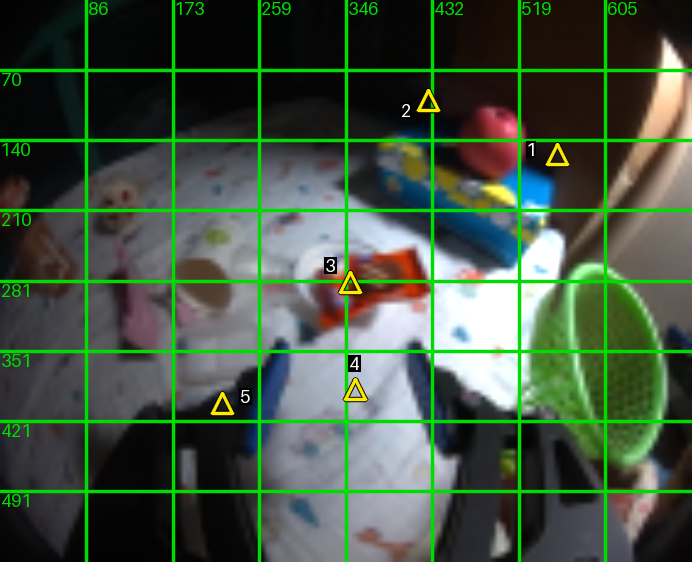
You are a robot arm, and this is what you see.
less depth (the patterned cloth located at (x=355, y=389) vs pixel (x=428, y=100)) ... the patterned cloth located at (x=355, y=389)
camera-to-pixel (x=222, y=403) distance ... 7.1 centimetres
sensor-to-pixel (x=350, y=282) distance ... 23.7 centimetres
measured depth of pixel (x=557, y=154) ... 26.6 centimetres
